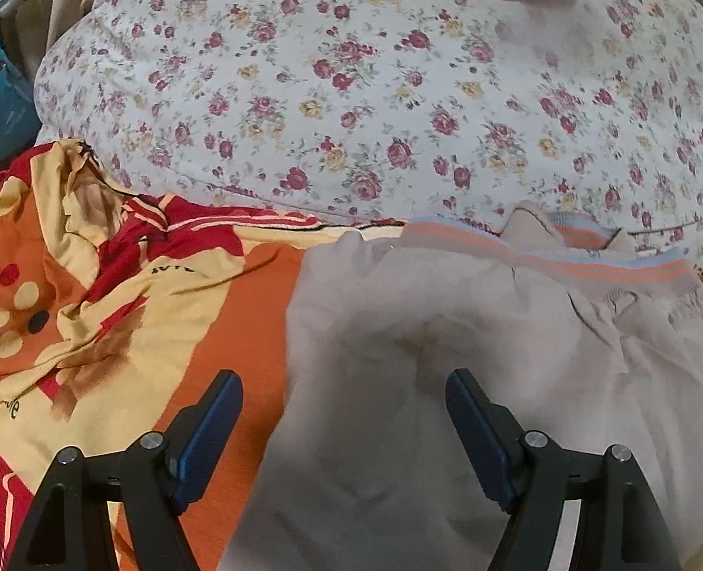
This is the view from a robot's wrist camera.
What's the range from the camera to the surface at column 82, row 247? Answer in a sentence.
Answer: The depth is 28.3 centimetres.
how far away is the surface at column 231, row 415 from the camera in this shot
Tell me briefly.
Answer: About 9.7 centimetres from the camera.
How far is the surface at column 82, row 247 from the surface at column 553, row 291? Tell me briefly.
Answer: About 45.5 centimetres.
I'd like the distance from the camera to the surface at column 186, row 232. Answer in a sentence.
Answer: I'd say 32.9 centimetres.
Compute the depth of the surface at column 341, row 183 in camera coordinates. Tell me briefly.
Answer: 32.6 centimetres or so.
